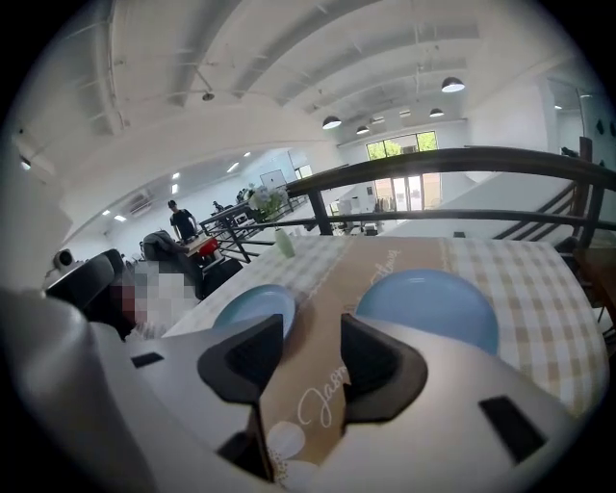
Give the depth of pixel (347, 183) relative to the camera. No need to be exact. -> approx. 2 feet
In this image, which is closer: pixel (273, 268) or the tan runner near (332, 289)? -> the tan runner near (332, 289)
